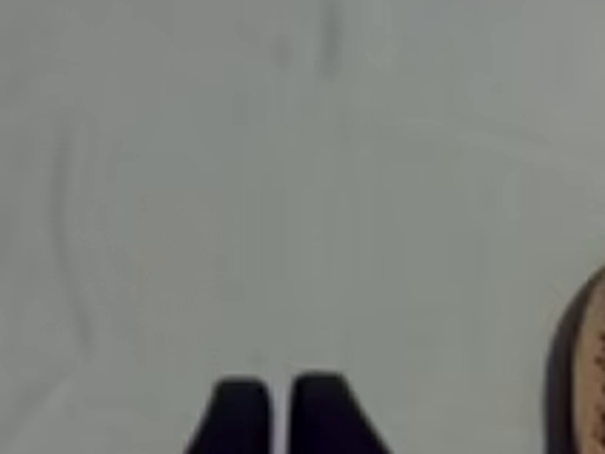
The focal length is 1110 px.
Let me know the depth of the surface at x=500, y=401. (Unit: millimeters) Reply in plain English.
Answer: Measured from the camera, the surface at x=500, y=401 is 388 mm away.
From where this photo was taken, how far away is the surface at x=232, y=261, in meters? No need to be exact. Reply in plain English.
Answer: From the viewpoint of this photo, the surface at x=232, y=261 is 0.40 m away.
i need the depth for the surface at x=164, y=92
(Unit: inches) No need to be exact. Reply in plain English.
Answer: In this image, the depth of the surface at x=164, y=92 is roughly 18 in.
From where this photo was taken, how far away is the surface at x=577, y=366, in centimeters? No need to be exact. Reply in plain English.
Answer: The surface at x=577, y=366 is at a depth of 39 cm.
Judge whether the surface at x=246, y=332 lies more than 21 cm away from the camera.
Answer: yes
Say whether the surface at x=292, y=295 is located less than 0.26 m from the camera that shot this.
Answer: no
